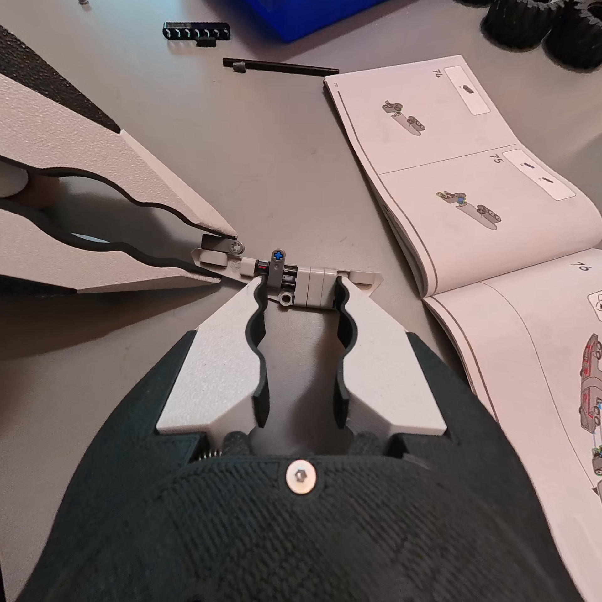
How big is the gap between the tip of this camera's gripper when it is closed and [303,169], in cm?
8.7

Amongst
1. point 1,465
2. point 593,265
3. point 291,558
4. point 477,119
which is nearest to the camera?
point 291,558

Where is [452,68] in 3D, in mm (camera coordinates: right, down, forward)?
(129, -197, 214)

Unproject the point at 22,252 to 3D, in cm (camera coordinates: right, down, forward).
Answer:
(-10.8, -1.9, 9.8)

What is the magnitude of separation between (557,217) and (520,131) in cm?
9.1

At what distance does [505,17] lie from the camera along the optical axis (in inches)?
8.45

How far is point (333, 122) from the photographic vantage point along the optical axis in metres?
0.197

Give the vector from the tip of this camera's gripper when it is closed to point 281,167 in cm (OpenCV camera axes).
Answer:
(-1.4, -8.2, 3.0)

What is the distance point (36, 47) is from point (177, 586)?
1.184ft

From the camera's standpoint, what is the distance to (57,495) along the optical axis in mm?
123

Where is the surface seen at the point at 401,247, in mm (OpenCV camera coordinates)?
(66, -35, 164)

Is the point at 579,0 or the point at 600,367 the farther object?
the point at 579,0

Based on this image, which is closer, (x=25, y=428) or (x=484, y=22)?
(x=25, y=428)

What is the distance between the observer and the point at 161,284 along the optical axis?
129 mm

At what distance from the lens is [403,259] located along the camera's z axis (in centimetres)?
16.6

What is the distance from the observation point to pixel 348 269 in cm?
16.2

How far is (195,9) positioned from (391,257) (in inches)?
11.31

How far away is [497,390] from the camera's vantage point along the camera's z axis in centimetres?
13.6

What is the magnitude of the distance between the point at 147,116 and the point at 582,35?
35.4 cm

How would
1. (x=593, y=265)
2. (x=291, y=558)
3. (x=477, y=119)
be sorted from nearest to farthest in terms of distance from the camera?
(x=291, y=558) → (x=593, y=265) → (x=477, y=119)

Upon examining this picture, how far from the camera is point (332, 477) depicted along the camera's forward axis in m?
0.049

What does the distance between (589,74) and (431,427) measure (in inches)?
13.95

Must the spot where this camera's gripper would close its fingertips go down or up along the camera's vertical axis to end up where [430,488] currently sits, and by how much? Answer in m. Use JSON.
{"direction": "down", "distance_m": 0.050}

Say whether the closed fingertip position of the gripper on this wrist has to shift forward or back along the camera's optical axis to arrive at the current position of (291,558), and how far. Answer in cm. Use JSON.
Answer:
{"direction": "back", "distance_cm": 11.3}

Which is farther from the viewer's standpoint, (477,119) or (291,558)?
(477,119)

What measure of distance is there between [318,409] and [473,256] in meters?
0.128

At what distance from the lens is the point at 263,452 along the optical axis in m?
0.131
